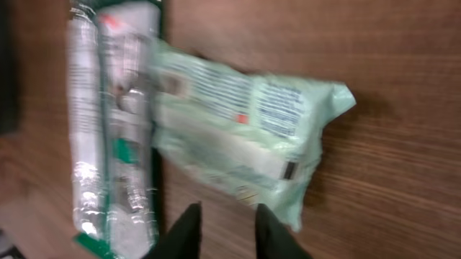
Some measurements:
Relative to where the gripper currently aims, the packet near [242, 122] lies one centimetre right and two centimetres up.
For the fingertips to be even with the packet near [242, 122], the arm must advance five centimetres.
